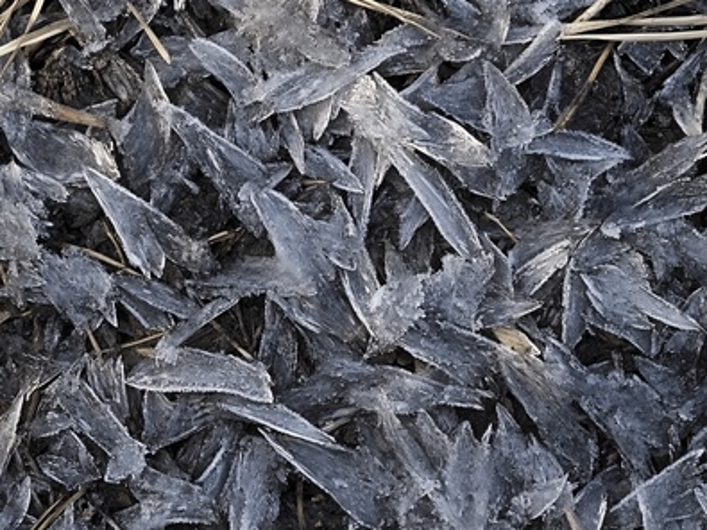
Based on this photo, what's the distance between the translucent ice flake at x=203, y=375 and the point at x=133, y=314?
Options: 1.3 cm | 2.7 cm
2.7 cm
What's the distance to the translucent ice flake at x=203, y=375 from the camera position?
Options: 252.4 cm | 48.5 cm | 84.1 cm | 145.7 cm
48.5 cm
In this image, is the point at x=92, y=273 over 72 cm away from the camera?
Options: No | Yes
No
Guess how far the point at x=444, y=389 is from the lens.
Options: 93.4 cm | 48.7 cm | 179.1 cm | 343.5 cm
48.7 cm
What's the distance from my viewpoint to the point at x=133, y=314?
Options: 49.3 cm | 26.8 cm
49.3 cm
Now find how far the point at x=158, y=509 is from the point at x=444, y=389.
Options: 21.3 cm | 8.6 cm | 13.5 cm | 33.6 cm
8.6 cm
